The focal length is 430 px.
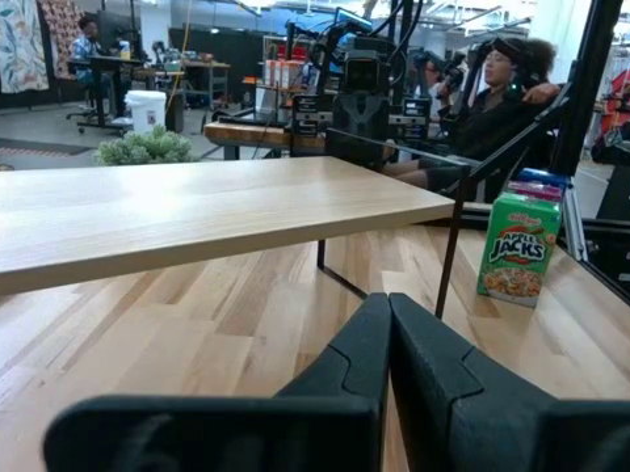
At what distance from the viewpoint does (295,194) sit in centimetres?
35.7

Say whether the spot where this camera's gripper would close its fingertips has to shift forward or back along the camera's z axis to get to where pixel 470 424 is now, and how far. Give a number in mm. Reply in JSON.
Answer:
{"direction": "back", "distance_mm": 57}

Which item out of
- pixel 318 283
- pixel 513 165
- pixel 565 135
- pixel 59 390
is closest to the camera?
pixel 59 390

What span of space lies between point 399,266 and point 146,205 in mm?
376

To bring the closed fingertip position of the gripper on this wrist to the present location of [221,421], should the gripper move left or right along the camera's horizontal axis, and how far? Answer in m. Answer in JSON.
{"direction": "left", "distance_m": 0.028}

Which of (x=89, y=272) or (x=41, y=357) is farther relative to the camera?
(x=41, y=357)

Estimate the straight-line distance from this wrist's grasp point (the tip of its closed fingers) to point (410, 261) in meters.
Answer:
0.514

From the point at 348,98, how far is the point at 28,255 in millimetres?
410

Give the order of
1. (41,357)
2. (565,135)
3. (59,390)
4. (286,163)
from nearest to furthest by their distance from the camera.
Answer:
(59,390)
(41,357)
(286,163)
(565,135)

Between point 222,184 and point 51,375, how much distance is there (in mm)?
206

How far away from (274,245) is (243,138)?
1586 millimetres

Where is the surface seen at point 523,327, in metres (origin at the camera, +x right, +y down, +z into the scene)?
(0.233, 0.102, 0.455)

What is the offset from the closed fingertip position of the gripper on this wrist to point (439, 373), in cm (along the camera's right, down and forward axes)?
(-0.1, 0.1, -4.4)

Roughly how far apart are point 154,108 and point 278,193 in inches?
195.79

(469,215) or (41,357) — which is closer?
(41,357)

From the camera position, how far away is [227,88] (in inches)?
185.18

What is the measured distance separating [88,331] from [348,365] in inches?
16.54

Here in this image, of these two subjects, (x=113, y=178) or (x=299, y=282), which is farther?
(x=299, y=282)

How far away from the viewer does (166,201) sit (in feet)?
1.045

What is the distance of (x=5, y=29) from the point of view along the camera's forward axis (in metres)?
4.276

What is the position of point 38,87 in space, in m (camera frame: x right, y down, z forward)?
(-2.789, -1.512, 4.551)

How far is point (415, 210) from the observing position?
339mm

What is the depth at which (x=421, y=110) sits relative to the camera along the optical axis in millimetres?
584

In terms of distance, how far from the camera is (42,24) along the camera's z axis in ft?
14.441

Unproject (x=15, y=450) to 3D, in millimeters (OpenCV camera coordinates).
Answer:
(-194, 139, 291)

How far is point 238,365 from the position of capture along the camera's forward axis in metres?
0.379

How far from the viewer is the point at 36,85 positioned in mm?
4534
